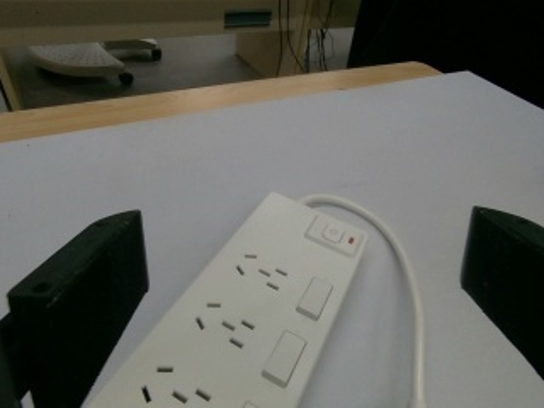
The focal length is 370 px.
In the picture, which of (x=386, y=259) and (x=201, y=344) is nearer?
(x=201, y=344)

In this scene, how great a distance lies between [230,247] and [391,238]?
137 millimetres

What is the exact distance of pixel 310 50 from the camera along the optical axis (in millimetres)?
1846

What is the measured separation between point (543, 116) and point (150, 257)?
0.590 metres

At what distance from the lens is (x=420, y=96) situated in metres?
0.548

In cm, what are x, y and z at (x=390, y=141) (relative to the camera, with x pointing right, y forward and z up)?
(13.8, 43.3, 7.2)

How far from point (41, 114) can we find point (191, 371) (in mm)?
362

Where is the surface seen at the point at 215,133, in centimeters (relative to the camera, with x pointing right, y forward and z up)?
(-6.2, 39.7, 7.6)

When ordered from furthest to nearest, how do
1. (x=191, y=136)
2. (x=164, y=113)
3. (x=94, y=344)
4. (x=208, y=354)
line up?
(x=164, y=113) → (x=191, y=136) → (x=208, y=354) → (x=94, y=344)

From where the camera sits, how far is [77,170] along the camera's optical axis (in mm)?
323

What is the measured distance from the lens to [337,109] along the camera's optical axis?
478 millimetres

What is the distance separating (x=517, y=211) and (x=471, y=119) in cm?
19.1

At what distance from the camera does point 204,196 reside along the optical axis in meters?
0.321

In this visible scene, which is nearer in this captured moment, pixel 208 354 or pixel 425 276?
pixel 208 354

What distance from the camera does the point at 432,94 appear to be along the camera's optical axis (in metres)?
0.558

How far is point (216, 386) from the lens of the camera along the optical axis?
18.1 cm

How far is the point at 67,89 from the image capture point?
166.0 centimetres
